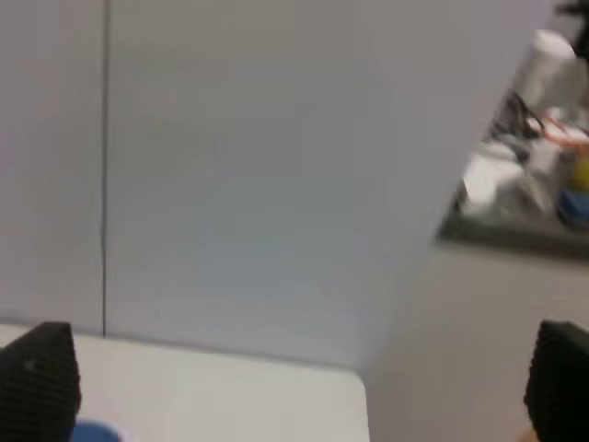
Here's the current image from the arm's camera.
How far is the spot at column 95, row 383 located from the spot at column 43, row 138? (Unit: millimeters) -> 349 millimeters.
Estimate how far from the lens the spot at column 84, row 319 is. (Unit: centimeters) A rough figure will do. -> 82 centimeters.
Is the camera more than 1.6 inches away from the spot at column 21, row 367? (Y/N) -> Y.
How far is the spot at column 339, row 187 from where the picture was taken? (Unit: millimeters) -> 649 millimeters.
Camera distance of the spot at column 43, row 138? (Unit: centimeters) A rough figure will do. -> 62 centimeters.
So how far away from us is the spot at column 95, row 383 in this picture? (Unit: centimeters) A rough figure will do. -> 78 centimeters.
